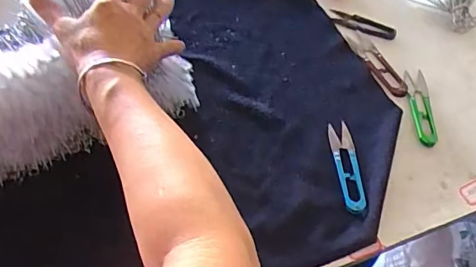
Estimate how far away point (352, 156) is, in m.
0.589
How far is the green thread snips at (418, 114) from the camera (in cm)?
64.4
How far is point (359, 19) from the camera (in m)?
0.735
